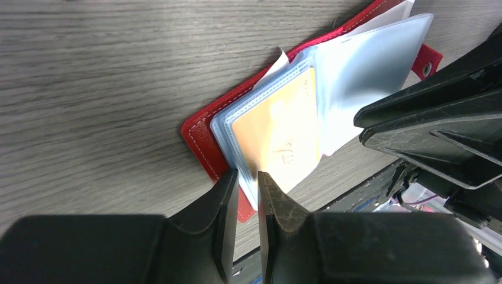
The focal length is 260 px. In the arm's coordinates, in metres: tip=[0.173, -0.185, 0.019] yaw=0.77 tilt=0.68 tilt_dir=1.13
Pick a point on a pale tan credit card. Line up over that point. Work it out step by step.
Pale tan credit card: pixel (276, 129)
Where the gripper would land: (245, 174)
Offset right in the image ≈ 0.020 m
Offset up in the image ≈ 0.024 m
Image right, in the arm's axes = (cos(yaw), sin(yaw)) = (cos(0.77), sin(0.77)) = (0.718, 0.696)
Image up, in the arm's axes = (-sin(yaw), cos(yaw)) = (-0.696, 0.718)
Move = offset right · image right + offset up · image up = 0.020 · (0.718, 0.696) + 0.024 · (-0.696, 0.718) = (-0.002, 0.031) m
Goal = tip + move = (0.173, -0.185) + (-0.002, 0.031) = (0.171, -0.154) m
Distance to move = √((-0.002)² + 0.031²) = 0.031 m
Lined up before the move (within 0.02 m)? 0.031 ≥ 0.02, so no
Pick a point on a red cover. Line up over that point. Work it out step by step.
Red cover: pixel (196, 129)
Where the gripper would land: (245, 174)
Offset right in the image ≈ -0.023 m
Offset up in the image ≈ 0.036 m
Image right, in the arm's axes = (cos(yaw), sin(yaw)) = (cos(0.77), sin(0.77)) = (0.718, 0.696)
Image up, in the arm's axes = (-sin(yaw), cos(yaw)) = (-0.696, 0.718)
Move = offset right · image right + offset up · image up = -0.023 · (0.718, 0.696) + 0.036 · (-0.696, 0.718) = (-0.042, 0.010) m
Goal = tip + move = (0.173, -0.185) + (-0.042, 0.010) = (0.131, -0.175) m
Distance to move = √((-0.042)² + 0.010²) = 0.043 m
Lined up before the move (within 0.02 m)? 0.043 ≥ 0.02, so no
